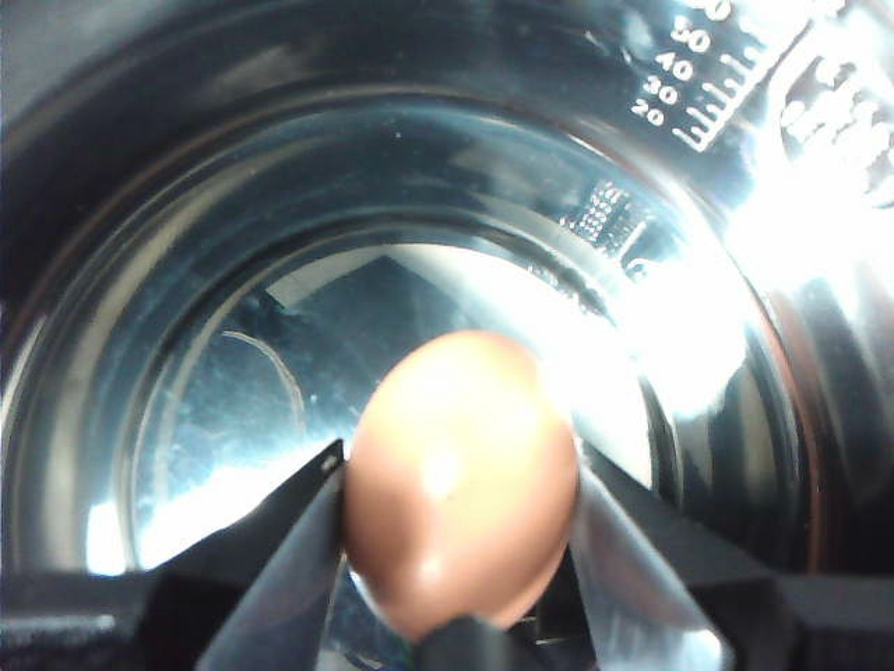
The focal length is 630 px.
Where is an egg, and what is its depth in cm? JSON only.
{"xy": [461, 474], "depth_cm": 9.6}
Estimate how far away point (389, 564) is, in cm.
9.7
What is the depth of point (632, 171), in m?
0.146
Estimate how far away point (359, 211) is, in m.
0.181
